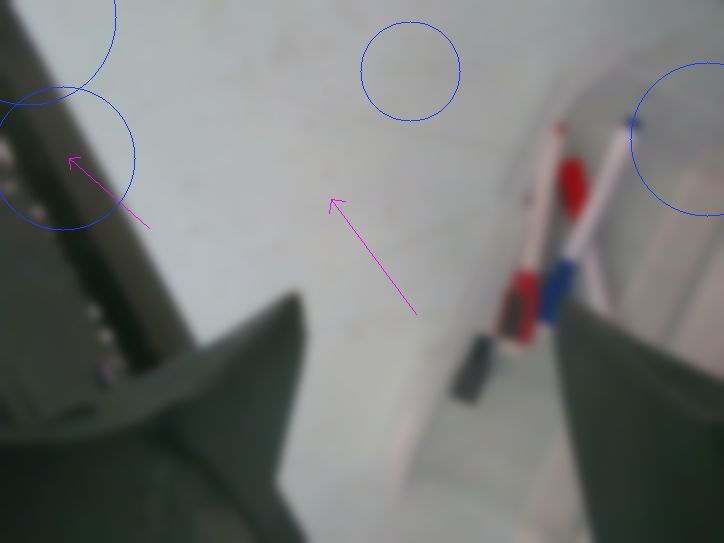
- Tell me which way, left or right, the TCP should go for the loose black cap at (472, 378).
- Right
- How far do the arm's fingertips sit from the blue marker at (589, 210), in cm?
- Approximately 13.4 cm
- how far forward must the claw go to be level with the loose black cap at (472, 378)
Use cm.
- Approximately 3.3 cm
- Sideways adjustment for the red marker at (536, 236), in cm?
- Right by 5.0 cm
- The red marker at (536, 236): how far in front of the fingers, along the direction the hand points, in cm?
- Approximately 8.5 cm
